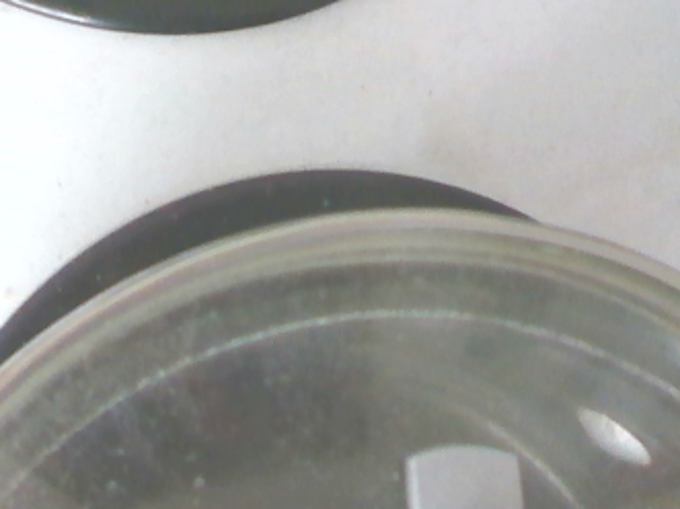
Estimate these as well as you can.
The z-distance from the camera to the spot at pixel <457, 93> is 28 centimeters.
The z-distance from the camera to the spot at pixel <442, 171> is 28 centimeters.
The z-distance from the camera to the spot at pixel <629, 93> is 29 centimeters.
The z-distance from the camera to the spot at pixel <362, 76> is 27 centimeters.
